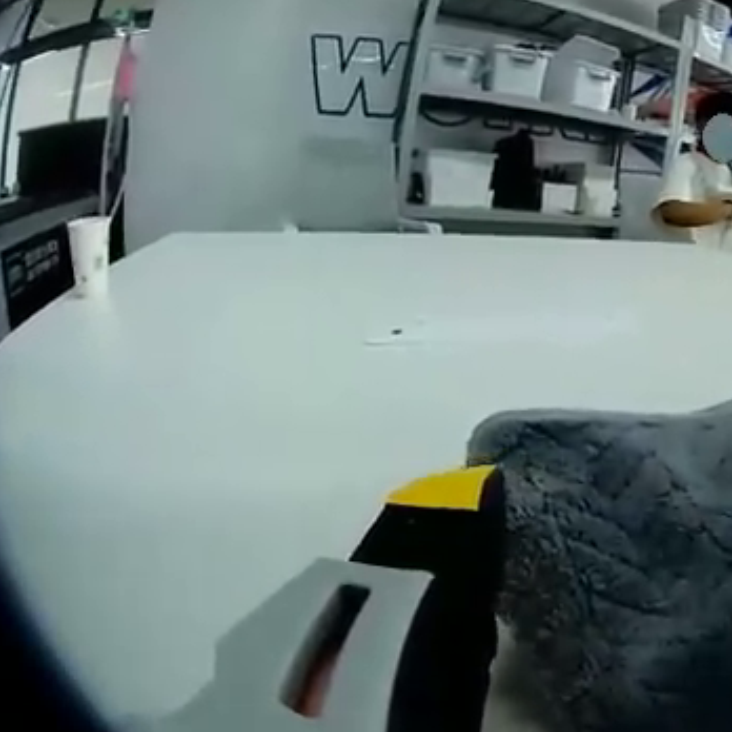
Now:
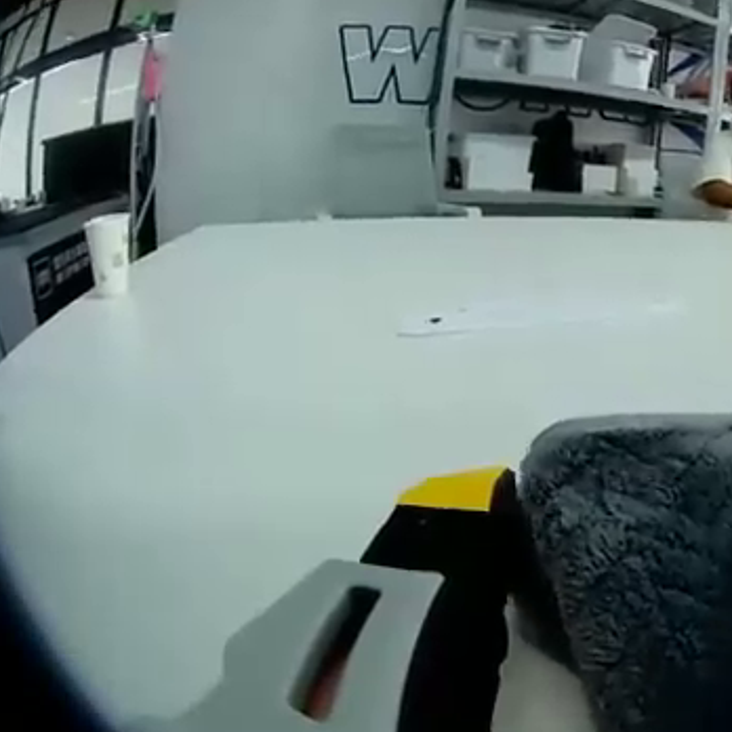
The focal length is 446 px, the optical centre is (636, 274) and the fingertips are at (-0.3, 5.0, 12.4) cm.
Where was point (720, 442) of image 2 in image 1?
[630, 435]
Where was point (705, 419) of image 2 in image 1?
[625, 416]
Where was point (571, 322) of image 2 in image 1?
[524, 337]
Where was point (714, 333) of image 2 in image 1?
[658, 350]
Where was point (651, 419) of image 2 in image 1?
[571, 413]
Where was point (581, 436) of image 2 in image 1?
[513, 423]
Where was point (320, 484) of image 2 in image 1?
[296, 480]
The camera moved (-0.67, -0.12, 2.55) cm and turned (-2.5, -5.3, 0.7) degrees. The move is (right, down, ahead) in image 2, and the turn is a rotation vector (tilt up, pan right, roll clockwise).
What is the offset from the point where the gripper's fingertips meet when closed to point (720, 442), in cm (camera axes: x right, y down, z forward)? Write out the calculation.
Same point in image 1: (630, 435)
Lens distortion: too large to triangulate
Depth ≈ 13.4 cm
Right of the camera ≈ 2.7 cm
Down from the camera ≈ 5.4 cm
From the fingertips = (right, down, depth) − fingertips = (2.7, 5.4, 13.4) − (-0.3, 5.0, 12.4) = (3.0, 0.4, 1.0) cm
Between the fingers? maybe
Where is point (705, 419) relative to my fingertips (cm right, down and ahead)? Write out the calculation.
Same point in image 1: (625, 416)
Lens distortion: too large to triangulate
Depth ≈ 14.9 cm
Right of the camera ≈ 2.4 cm
Down from the camera ≈ 5.1 cm
From the fingertips = (right, down, depth) − fingertips = (2.4, 5.1, 14.9) − (-0.3, 5.0, 12.4) = (2.7, 0.1, 2.5) cm
Between the fingers? no
